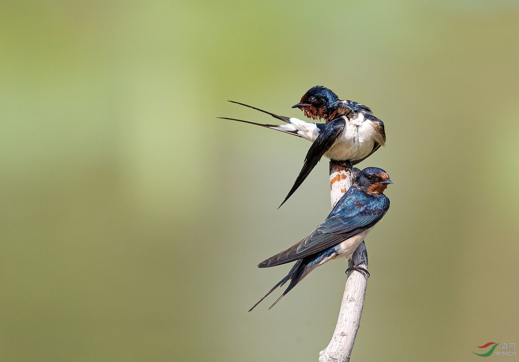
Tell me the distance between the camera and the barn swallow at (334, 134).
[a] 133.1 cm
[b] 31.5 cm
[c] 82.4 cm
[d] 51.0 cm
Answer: d
